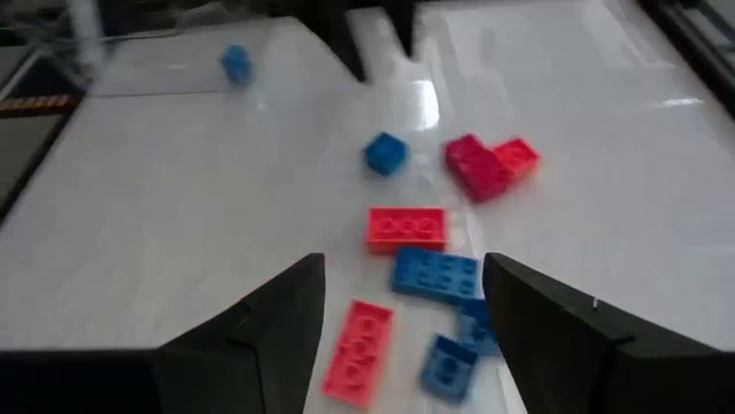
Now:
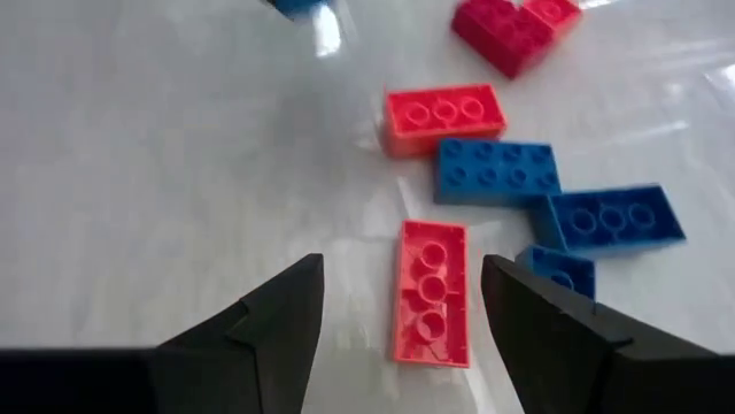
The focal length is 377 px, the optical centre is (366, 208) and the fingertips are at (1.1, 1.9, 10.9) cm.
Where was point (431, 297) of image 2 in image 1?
[358, 355]
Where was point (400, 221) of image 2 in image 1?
[351, 299]
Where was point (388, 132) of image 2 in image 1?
[365, 237]
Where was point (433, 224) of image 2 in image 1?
[372, 305]
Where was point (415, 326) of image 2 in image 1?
[345, 373]
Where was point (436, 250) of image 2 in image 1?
[370, 323]
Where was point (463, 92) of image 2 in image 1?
[422, 213]
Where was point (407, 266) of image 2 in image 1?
[346, 331]
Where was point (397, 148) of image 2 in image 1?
[369, 249]
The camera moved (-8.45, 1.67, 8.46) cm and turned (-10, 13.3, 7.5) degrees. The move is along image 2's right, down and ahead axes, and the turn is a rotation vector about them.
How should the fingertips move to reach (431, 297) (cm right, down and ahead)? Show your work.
Match in image 1: (358, 355)
Lens distortion: small
With the camera's turn undone = (358, 355) rotated by (10, -13.3, -7.5) degrees = (286, 292)
Parallax in x = 286 - 431 = -145 px
Pixels from centre = 286 - 366 = -80 px
Depth = (focal length · move right - pixels from centre · move ahead) / parallax = (377 · (-8.45) - (-80) · 8.46) / (-145) = (-3185.65 - (-676.8)) / (-145) = -2508.85 / (-145) = 17.3 cm
Right of the camera = (x - centre x) · depth / focal length = (431 - 366) · 17.3 / 377 = 3.0 cm
Down from the camera = (y - centre y) · depth / focal length = (297 - 208) · 17.3 / 377 = 4.1 cm
From the fingertips = (right, down, depth) - fingertips = (3.0, 4.1, 17.3) - (1.1, 1.9, 10.9) = (1.9, 2.2, 6.4) cm
Between the fingers? no
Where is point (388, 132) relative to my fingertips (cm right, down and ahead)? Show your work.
Match in image 1: (365, 237)
Lens distortion: small
With the camera's turn undone = (365, 237) rotated by (10, -13.3, -7.5) degrees = (275, 177)
Parallax in x = 275 - 388 = -113 px
Pixels from centre = 275 - 366 = -91 px
Depth = (focal length · move right - pixels from centre · move ahead) / parallax = (377 · (-8.45) - (-91) · 8.46) / (-113) = (-3185.65 - (-769.86)) / (-113) = -2415.79 / (-113) = 21.4 cm
Right of the camera = (x - centre x) · depth / focal length = (388 - 366) · 21.4 / 377 = 1.2 cm
Down from the camera = (y - centre y) · depth / focal length = (132 - 208) · 21.4 / 377 = -4.3 cm
From the fingertips = (right, down, depth) - fingertips = (1.2, -4.3, 21.4) - (1.1, 1.9, 10.9) = (0.1, -6.2, 10.5) cm
Between the fingers? no
